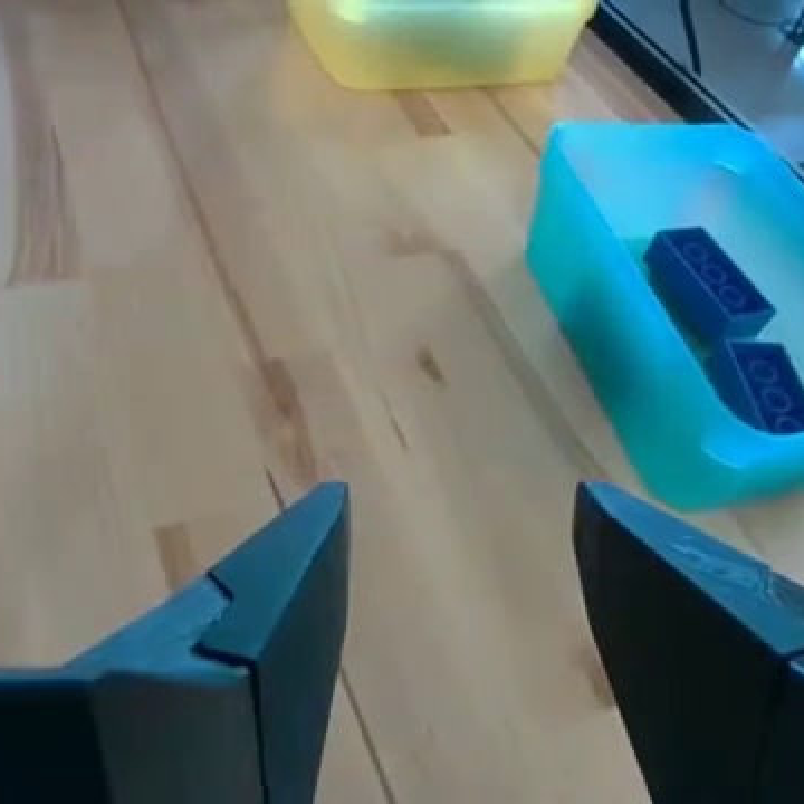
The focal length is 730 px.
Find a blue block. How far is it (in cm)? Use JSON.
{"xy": [706, 289], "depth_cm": 35.3}
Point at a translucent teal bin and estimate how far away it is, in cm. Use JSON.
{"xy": [635, 179], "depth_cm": 37.5}
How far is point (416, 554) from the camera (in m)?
0.26
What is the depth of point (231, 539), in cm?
25.4
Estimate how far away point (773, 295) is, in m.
0.37
